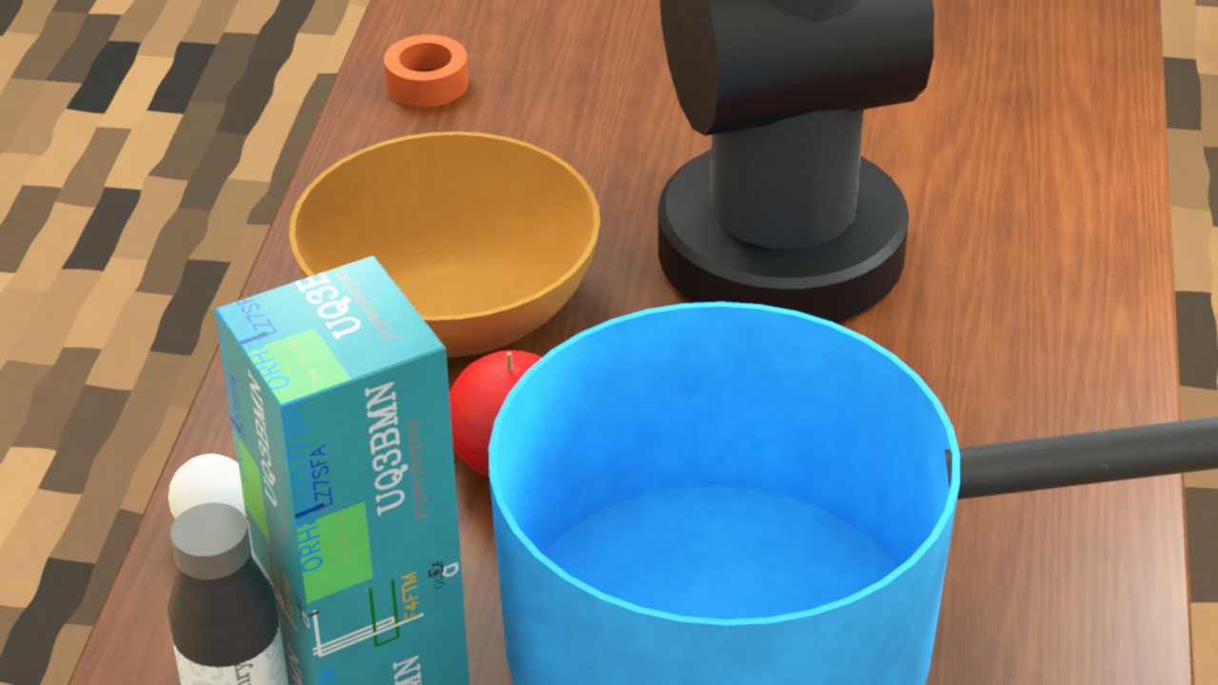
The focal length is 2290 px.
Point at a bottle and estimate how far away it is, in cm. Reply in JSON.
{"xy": [222, 603], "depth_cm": 90.9}
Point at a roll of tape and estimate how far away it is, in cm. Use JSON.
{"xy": [429, 82], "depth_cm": 136.3}
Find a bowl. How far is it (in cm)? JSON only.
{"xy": [456, 230], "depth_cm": 126.1}
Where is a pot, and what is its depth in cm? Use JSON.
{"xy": [750, 501], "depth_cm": 110.8}
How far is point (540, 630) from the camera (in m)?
0.956
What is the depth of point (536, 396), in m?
1.023
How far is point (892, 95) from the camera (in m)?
1.155
